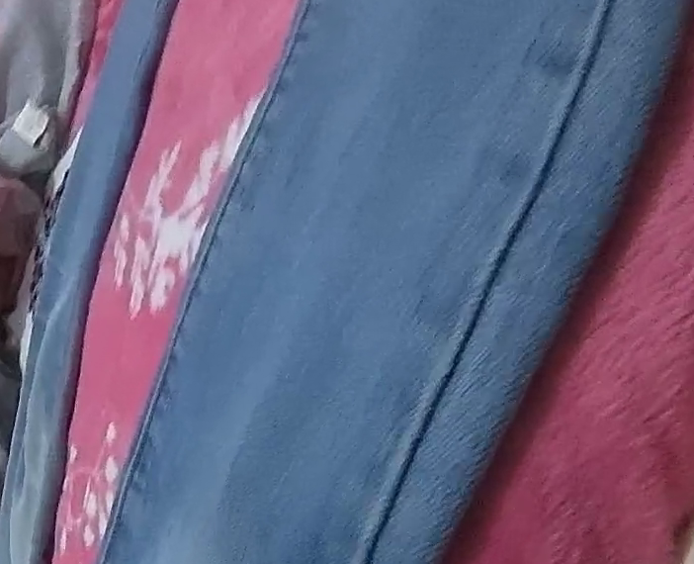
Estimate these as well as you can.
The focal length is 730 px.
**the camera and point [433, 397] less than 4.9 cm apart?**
no

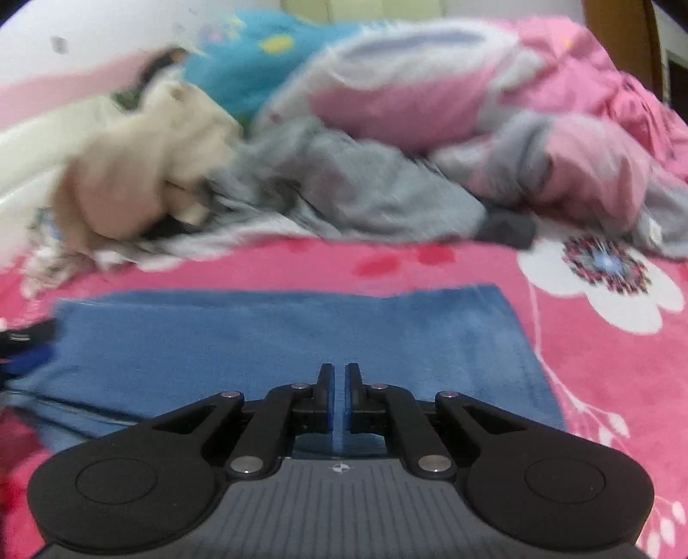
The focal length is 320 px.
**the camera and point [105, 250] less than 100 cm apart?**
yes

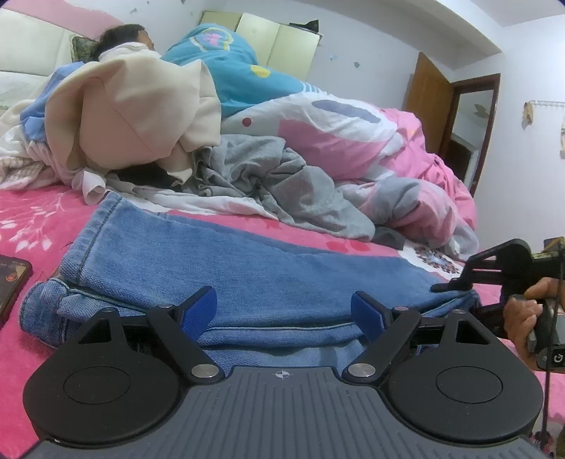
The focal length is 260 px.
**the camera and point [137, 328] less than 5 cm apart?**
no

